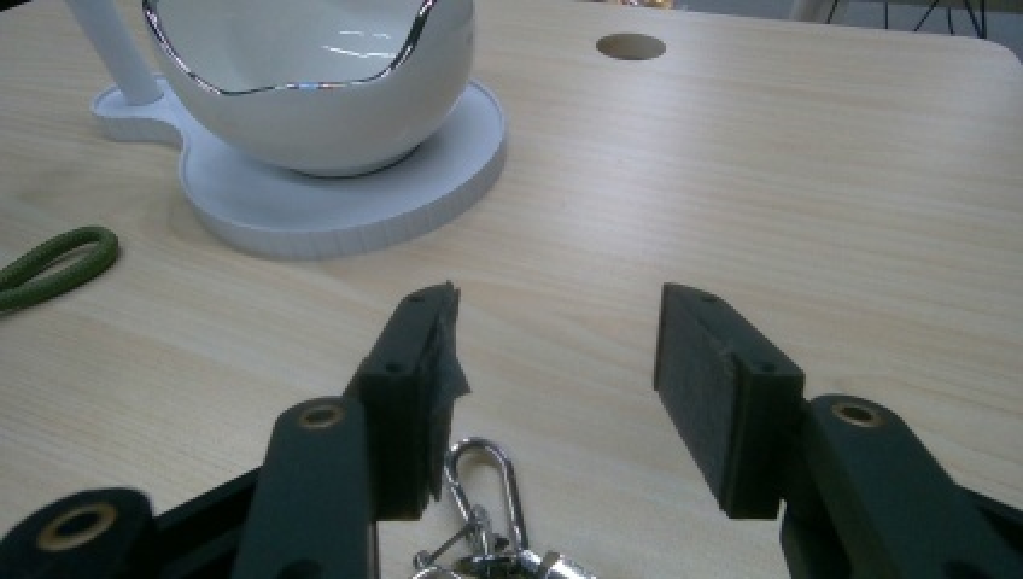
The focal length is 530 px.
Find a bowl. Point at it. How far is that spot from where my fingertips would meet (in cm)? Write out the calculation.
Where the fingertips would meet: pixel (551, 319), depth: about 11.2 cm
Bowl: pixel (261, 71), depth: about 25.3 cm
Ahead = object depth - fingertip depth = 25.3 - 11.2 = 14.1 cm
Right of the fingertips: about -12.9 cm
Down from the fingertips: about -11.2 cm
Straight-line distance = sqrt(ahead^2 + right^2 + down^2) = sqrt(14.1^2 + (-12.9)^2 + (-11.2)^2) = 22.2 cm
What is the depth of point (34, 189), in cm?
27.6
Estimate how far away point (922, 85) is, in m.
0.33
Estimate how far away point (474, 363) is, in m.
0.19
